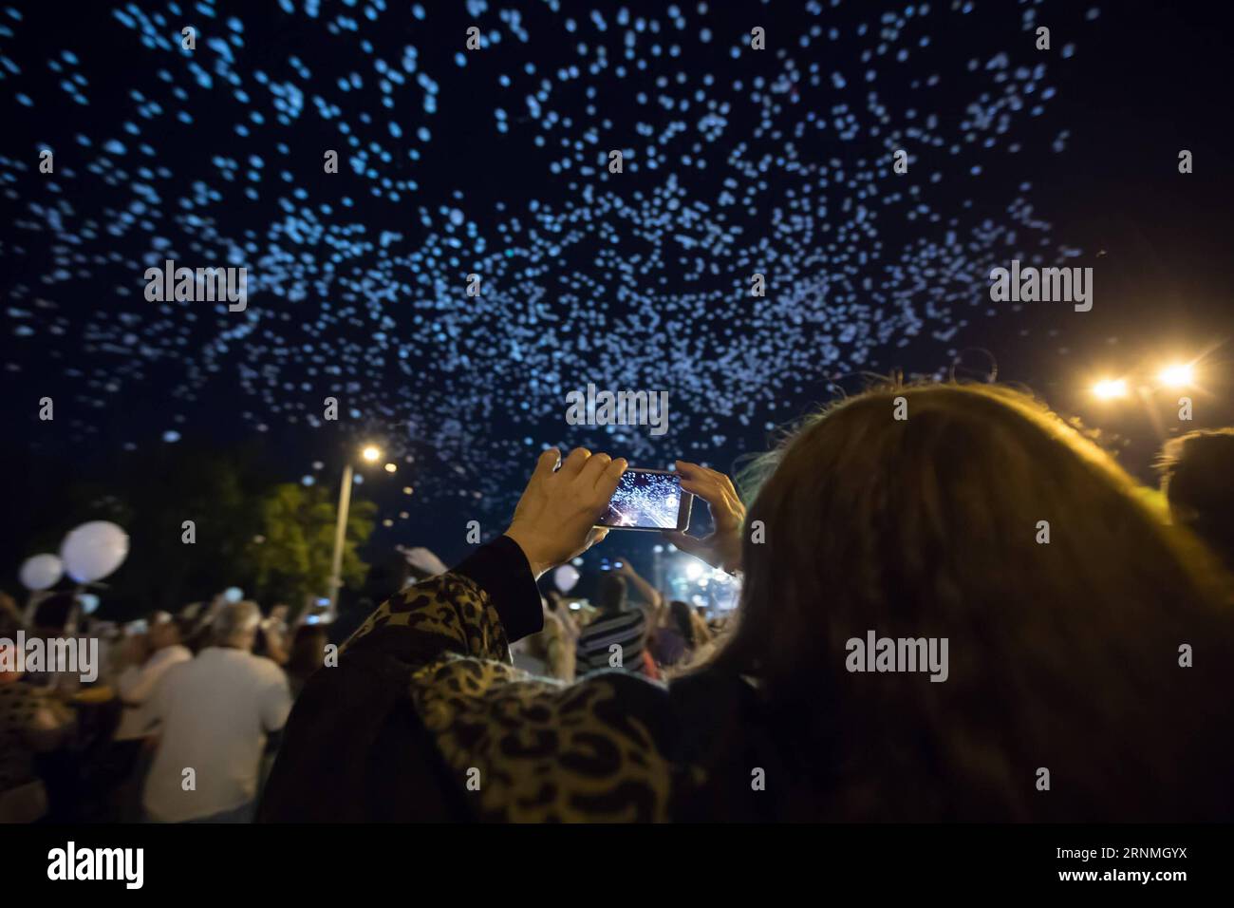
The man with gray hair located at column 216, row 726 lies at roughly 7.4ft from the camera.
